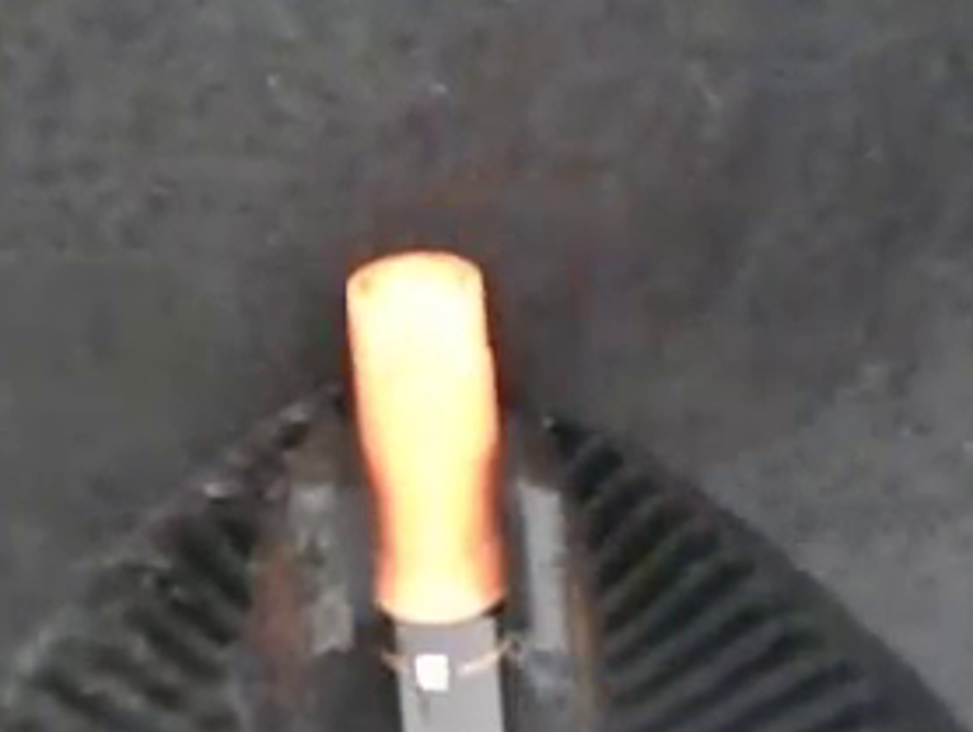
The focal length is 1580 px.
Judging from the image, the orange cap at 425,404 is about 1 inch long.
